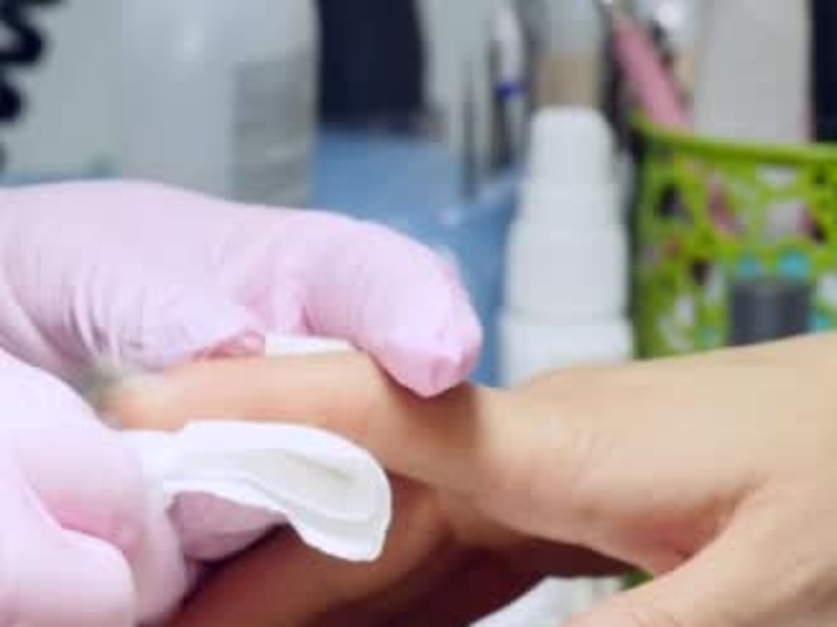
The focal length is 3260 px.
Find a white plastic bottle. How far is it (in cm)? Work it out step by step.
Position in the image: (565, 253)
Endpoints: (557, 368), (575, 108)
Apparent span = sqrt((575 - 557)^2 + (368 - 108)^2) = 261 px
Actual span: about 7.7 cm
Distance = focal length * actual span / apparent span = 3260 * 7.7 / 261 = 96.2 cm
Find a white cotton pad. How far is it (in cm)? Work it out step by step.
Position in the image: (276, 480)
Endpoints: (128, 439), (391, 511)
Apparent span = sqrt((391 - 128)^2 + (511 - 439)^2) = 273 px
Actual span: about 5.9 cm
Distance = focal length * actual span / apparent span = 3260 * 5.9 / 273 = 70.5 cm
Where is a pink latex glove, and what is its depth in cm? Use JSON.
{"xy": [146, 279], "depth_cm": 76.3}
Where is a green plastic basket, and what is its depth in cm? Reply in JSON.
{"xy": [751, 233], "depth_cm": 93.5}
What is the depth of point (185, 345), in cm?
75.0
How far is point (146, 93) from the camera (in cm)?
100.9
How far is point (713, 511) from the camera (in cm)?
73.0
